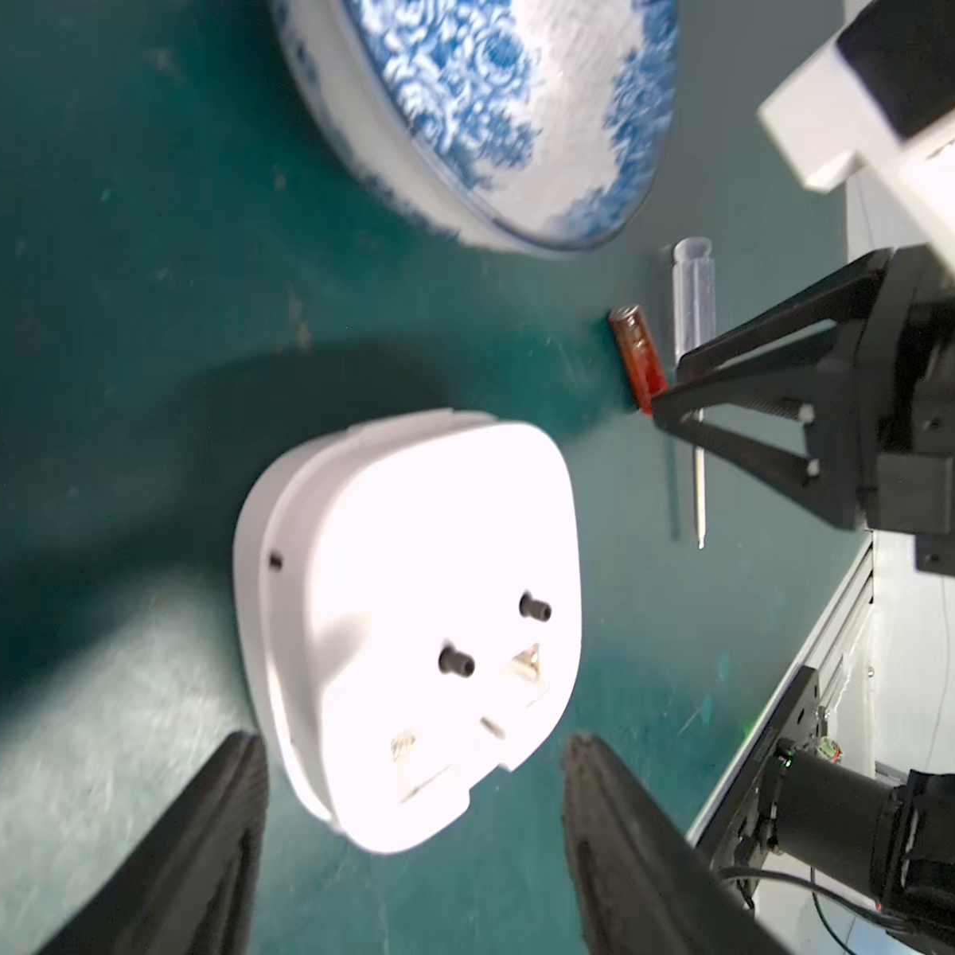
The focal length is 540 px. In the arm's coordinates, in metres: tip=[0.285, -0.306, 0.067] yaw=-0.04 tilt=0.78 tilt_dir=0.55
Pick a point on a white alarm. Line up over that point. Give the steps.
White alarm: at (403, 611)
Spot straight below the gripper: (352, 718)
Error right in the image ≈ 0.014 m
Error up in the image ≈ 0.018 m
Image right, in the arm's axes = (cos(yaw), sin(yaw)) = (cos(-0.04), sin(-0.04)) = (0.999, -0.040)
Image up, in the arm's axes = (-sin(yaw), cos(yaw)) = (0.040, 0.999)
Move = error right × image right + error up × image up = 0.014 × (0.999, -0.040) + 0.018 × (0.040, 0.999) = (0.015, 0.017) m
Target = tip + move = (0.285, -0.306) + (0.015, 0.017) = (0.300, -0.289) m
Length of the move = √(0.015² + 0.017²) = 0.023 m
Lined up before the move (within 0.02 m)? 0.023 ≥ 0.02, so no
